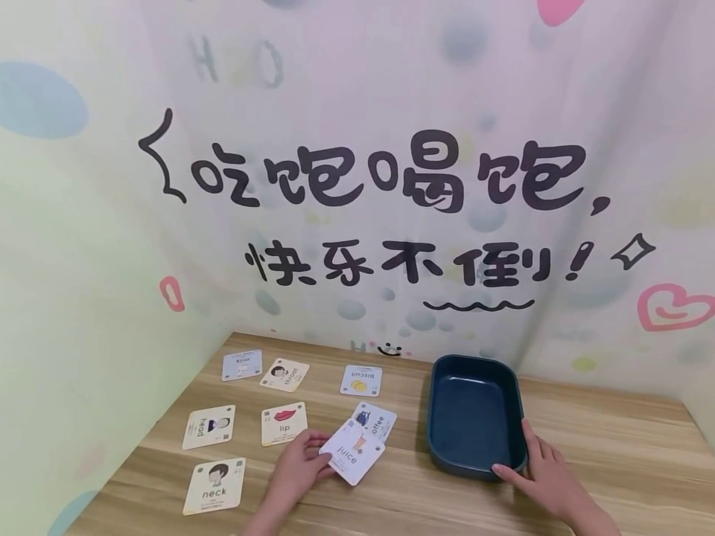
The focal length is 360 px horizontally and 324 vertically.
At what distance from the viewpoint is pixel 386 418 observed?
2.206 ft

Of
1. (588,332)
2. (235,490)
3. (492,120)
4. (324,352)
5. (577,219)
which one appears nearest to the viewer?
(492,120)

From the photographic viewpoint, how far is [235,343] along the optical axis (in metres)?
0.871

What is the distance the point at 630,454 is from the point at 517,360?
25.5 cm

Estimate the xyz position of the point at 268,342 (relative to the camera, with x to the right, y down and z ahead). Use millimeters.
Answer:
(-209, 196, 866)

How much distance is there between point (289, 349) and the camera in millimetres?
842

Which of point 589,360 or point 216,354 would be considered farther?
point 216,354

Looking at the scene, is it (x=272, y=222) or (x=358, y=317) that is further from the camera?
(x=358, y=317)

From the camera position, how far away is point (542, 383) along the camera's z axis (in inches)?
30.09

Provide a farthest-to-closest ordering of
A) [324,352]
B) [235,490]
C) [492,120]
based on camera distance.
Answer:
[324,352], [235,490], [492,120]

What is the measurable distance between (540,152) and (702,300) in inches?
16.69

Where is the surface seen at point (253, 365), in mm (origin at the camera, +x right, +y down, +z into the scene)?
(-224, 234, 797)

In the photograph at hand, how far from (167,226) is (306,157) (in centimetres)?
25.8

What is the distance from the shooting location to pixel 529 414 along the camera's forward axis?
2.298 feet

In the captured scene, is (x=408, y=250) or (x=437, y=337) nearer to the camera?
(x=408, y=250)

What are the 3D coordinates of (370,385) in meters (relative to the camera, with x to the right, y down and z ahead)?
(0.028, 0.271, 0.745)

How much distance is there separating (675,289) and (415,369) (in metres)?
0.517

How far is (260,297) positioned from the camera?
78.6 centimetres

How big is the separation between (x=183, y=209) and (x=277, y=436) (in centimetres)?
46.2

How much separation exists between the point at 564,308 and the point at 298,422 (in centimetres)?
54.6

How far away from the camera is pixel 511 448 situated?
0.597 meters

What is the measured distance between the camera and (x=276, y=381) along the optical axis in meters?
0.763

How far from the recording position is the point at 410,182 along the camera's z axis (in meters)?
0.539
